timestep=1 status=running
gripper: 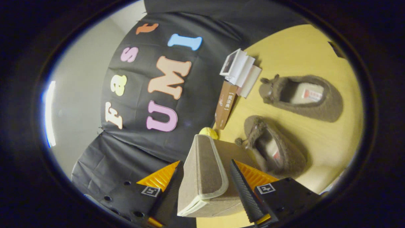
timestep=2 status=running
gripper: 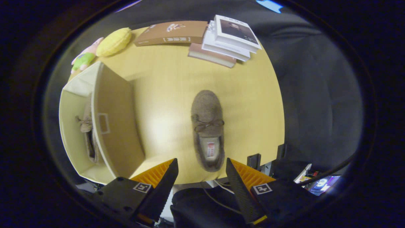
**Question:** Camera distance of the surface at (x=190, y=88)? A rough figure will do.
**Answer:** 0.32 metres.

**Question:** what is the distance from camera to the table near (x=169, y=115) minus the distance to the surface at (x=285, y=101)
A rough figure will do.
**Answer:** -0.44 metres.

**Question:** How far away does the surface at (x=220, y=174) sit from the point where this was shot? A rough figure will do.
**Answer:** 0.30 metres.

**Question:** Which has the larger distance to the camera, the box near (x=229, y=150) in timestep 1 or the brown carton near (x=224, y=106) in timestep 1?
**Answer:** The brown carton.

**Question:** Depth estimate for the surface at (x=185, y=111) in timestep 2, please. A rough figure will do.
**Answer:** 0.31 metres.

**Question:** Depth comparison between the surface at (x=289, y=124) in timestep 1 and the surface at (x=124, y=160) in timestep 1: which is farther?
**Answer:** The surface at (x=124, y=160) in timestep 1.

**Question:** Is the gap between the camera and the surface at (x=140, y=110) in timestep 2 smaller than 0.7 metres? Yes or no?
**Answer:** Yes.

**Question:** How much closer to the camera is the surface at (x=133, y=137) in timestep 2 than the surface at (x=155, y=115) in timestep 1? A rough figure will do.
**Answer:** 0.70 metres.

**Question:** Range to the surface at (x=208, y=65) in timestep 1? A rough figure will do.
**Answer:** 0.83 metres.

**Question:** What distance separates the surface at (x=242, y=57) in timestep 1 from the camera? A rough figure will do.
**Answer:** 0.41 metres.

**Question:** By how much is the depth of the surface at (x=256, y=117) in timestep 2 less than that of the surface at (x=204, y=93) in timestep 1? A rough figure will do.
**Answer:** 0.54 metres.

